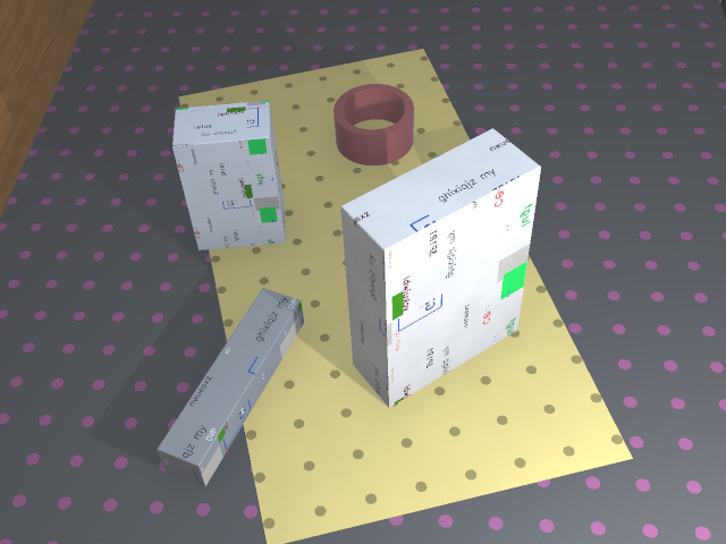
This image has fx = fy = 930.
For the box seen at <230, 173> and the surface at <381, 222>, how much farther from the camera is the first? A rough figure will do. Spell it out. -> twenty-one centimetres
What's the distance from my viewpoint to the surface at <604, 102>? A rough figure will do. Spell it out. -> one hundred seventeen centimetres
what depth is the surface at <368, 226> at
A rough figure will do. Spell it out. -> seventy-four centimetres
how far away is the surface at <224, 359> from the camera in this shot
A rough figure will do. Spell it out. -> eighty-nine centimetres
